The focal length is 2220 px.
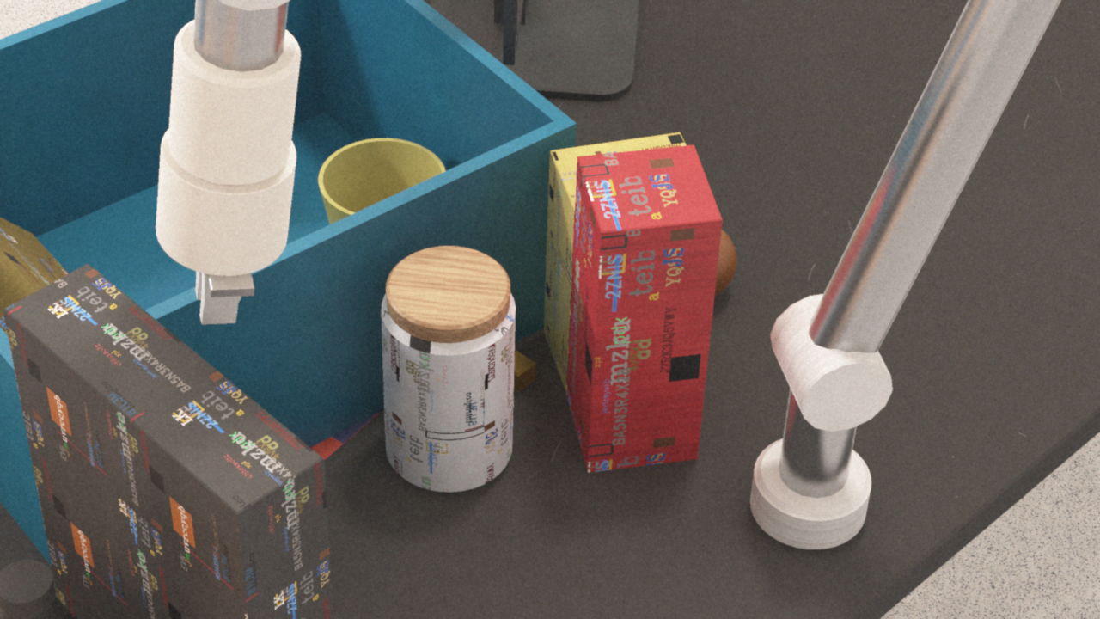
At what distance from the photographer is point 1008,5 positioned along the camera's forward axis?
1.161 meters

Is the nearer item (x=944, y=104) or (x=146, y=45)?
(x=944, y=104)

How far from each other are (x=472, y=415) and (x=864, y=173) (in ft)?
1.473

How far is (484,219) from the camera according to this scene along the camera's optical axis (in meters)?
1.437

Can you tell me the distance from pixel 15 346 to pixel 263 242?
15.5 cm

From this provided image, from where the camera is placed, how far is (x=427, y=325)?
133.2 cm

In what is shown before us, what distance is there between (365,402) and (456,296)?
0.495 ft

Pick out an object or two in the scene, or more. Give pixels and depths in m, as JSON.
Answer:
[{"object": "box", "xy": [641, 305], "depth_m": 1.353}]

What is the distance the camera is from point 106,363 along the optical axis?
113.3 centimetres

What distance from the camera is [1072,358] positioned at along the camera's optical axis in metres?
1.538

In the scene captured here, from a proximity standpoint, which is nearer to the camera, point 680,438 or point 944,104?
point 944,104

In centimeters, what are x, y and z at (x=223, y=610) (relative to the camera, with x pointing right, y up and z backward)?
(-16.7, -15.4, -113.4)

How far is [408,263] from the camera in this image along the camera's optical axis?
4.497ft

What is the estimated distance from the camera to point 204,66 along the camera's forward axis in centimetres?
105.8

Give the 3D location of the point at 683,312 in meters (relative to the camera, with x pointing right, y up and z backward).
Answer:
(0.082, -0.002, -1.363)

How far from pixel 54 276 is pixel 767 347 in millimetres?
489

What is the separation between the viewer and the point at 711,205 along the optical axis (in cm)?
132.7

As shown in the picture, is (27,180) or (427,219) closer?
(427,219)
